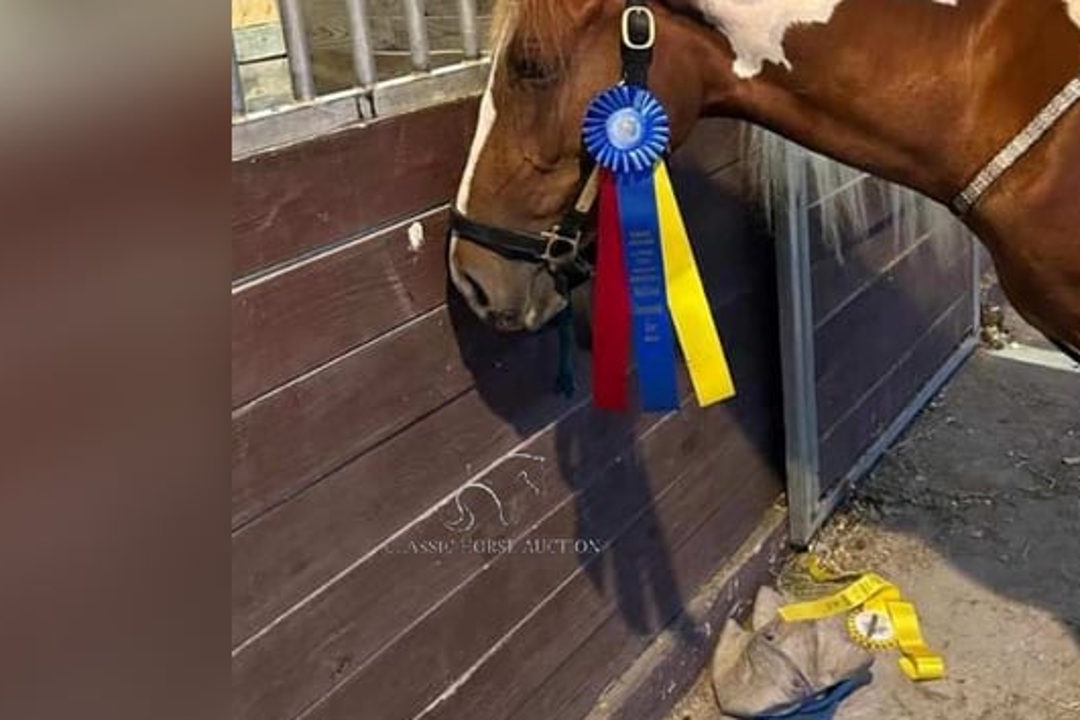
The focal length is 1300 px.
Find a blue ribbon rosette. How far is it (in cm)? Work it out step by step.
Position in the image: (631, 169)
Opposite edges: (619, 84), (660, 409)
Apparent size = sqrt((660 - 619)^2 + (409 - 84)^2) = 328 px
Actual size ≈ 38.2 cm
Distance = focal length * actual size / apparent size = 1300 * 38.2 / 328 = 151.4 cm
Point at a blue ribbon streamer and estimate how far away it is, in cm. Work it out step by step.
Position in the image: (647, 295)
Opposite edges: (635, 180), (662, 411)
Apparent size = sqrt((662 - 635)^2 + (411 - 180)^2) = 233 px
Actual size ≈ 28.5 cm
Distance = focal length * actual size / apparent size = 1300 * 28.5 / 233 = 159.0 cm
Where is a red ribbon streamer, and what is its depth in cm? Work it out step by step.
Position in the image: (611, 304)
Opposite edges: (607, 169), (613, 409)
Apparent size = sqrt((613 - 607)^2 + (409 - 169)^2) = 240 px
Actual size ≈ 29.6 cm
Distance = focal length * actual size / apparent size = 1300 * 29.6 / 240 = 160.3 cm
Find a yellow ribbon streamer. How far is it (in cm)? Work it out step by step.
Position in the image: (690, 302)
Opposite edges: (655, 167), (714, 403)
Apparent size = sqrt((714 - 655)^2 + (403 - 167)^2) = 243 px
Actual size ≈ 30.5 cm
Distance = focal length * actual size / apparent size = 1300 * 30.5 / 243 = 163.2 cm
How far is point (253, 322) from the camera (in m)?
1.34
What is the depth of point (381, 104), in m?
1.47
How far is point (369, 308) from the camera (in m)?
1.48
